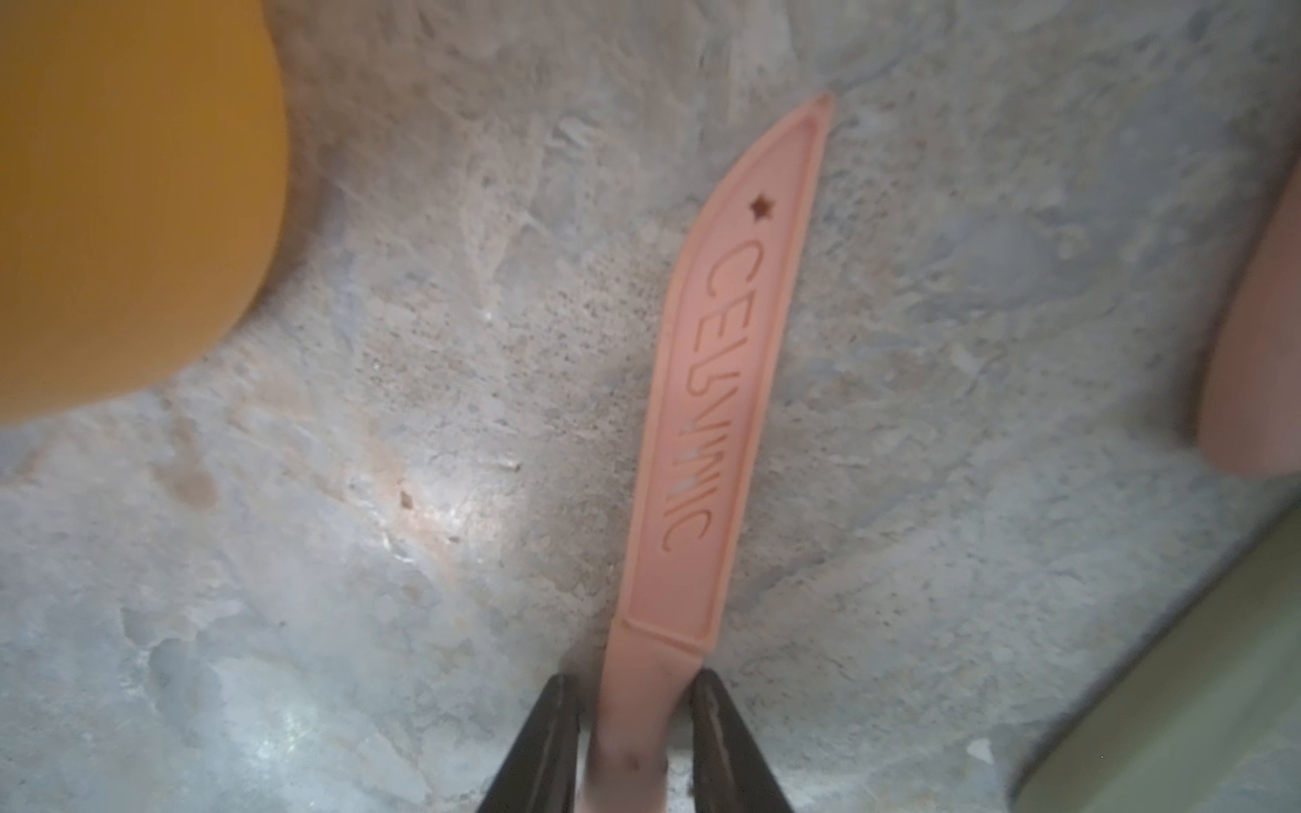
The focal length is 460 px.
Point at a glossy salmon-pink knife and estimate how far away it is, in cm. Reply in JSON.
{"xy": [738, 261], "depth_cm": 7.2}
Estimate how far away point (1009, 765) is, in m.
0.10
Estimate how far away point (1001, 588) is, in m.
0.09
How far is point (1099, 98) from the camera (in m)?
0.07
